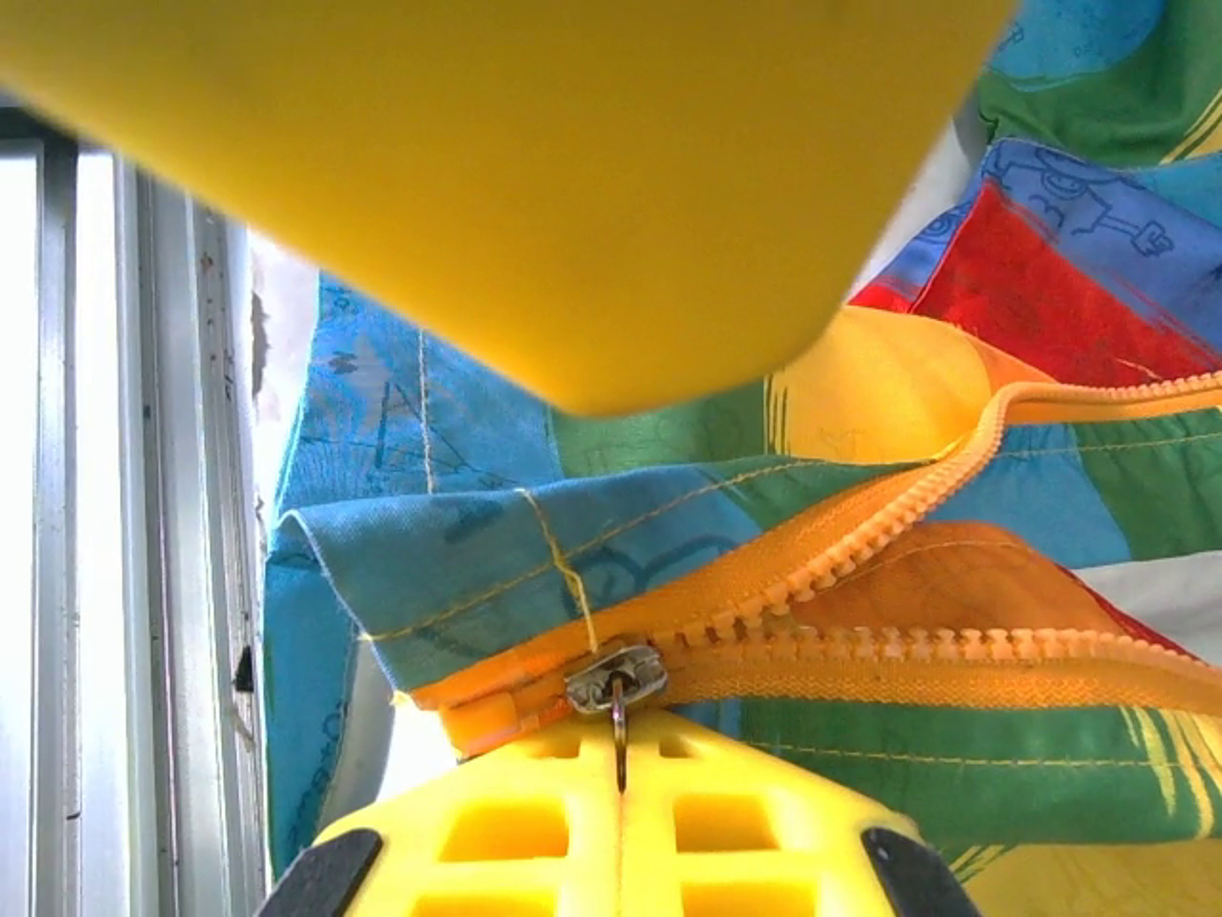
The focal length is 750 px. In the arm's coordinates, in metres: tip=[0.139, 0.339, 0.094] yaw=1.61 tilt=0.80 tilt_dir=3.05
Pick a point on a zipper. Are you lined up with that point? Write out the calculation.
Zipper: at (736, 648)
Going straight down, the gripper lands at: (564, 743)
Gap right in the picture ≈ 0.015 m
Gap up in the picture ≈ 0.011 m
Picture right, in the arm's axes = (cos(yaw), sin(yaw)) = (cos(1.61), sin(1.61)) = (-0.039, 0.999)
Picture up, in the arm's axes = (-sin(yaw), cos(yaw)) = (-0.999, -0.039)
Move = gap right × picture right + gap up × picture up = 0.015 × (-0.039, 0.999) + 0.011 × (-0.999, -0.039) = (-0.012, 0.015) m
New position = tip + move = (0.139, 0.339) + (-0.012, 0.015) = (0.127, 0.354) m
Distance to move = √((-0.012)² + 0.015²) = 0.019 m
Lined up (within 0.02 m)? 0.019 < 0.02, so yes
